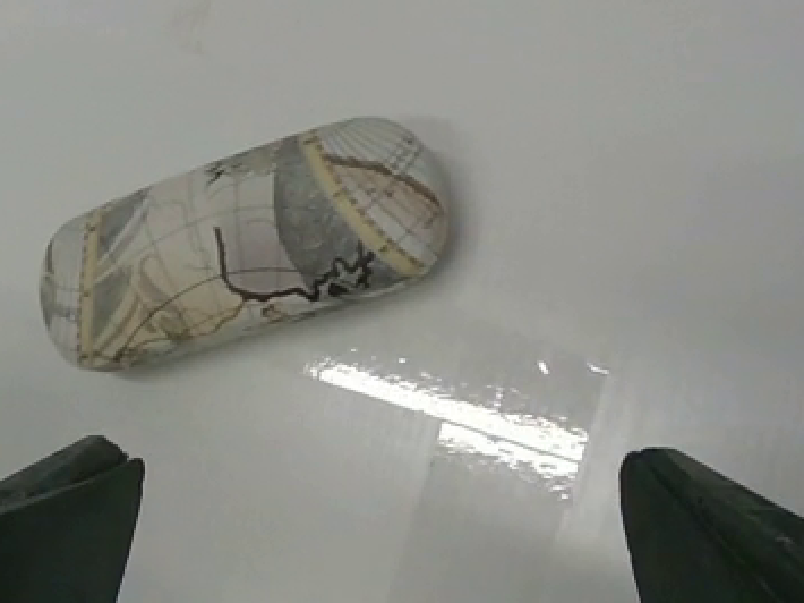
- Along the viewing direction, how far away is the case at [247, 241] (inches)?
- 11.8 in
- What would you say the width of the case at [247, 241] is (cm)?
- 6.1 cm
